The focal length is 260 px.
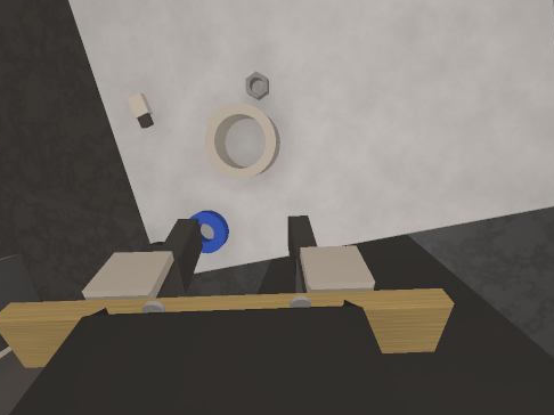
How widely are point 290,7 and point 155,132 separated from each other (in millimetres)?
283

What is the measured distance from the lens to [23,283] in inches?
64.06

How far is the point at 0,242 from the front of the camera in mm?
1656

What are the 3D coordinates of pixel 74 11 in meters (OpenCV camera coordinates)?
(-0.327, -0.316, 0.423)

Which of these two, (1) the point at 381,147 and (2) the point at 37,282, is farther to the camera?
(2) the point at 37,282

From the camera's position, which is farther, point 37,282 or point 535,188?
point 37,282

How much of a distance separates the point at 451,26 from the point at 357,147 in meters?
0.19

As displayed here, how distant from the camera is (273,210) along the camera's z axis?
43.9cm

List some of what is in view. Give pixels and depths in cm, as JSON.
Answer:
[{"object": "plug", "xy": [141, 110], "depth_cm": 42.4}, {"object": "nut", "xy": [252, 81], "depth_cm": 39.7}]

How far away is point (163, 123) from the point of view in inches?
17.22

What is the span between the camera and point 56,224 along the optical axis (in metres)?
1.57

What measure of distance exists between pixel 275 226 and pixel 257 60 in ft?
0.85

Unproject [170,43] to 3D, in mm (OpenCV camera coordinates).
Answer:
(-167, -257, 412)

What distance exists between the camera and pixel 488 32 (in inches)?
13.86

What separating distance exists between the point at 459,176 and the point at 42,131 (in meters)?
1.95

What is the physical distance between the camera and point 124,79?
43.3 centimetres

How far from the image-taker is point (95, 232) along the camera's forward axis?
1.54m

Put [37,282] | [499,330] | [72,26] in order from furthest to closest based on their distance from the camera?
1. [37,282]
2. [72,26]
3. [499,330]
